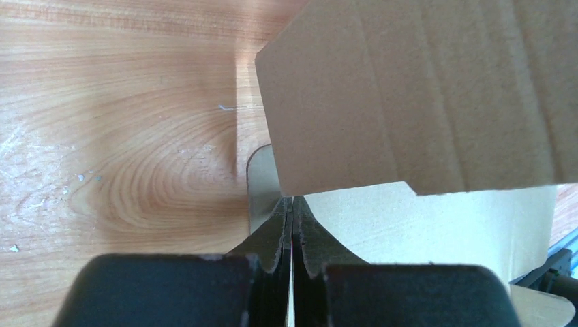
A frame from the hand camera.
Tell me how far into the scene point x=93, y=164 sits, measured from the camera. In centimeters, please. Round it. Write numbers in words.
Eleven centimetres
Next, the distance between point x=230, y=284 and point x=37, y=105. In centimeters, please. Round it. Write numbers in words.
Eleven centimetres
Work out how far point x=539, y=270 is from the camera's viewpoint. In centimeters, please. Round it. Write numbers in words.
Thirty-eight centimetres
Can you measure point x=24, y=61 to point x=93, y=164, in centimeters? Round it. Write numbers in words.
Four centimetres
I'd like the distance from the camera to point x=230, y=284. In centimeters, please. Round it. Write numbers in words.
Three centimetres
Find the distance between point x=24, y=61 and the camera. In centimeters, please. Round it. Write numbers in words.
Nine centimetres
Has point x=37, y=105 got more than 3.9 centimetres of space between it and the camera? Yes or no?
Yes
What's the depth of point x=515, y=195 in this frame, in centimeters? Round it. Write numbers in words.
Thirty-one centimetres
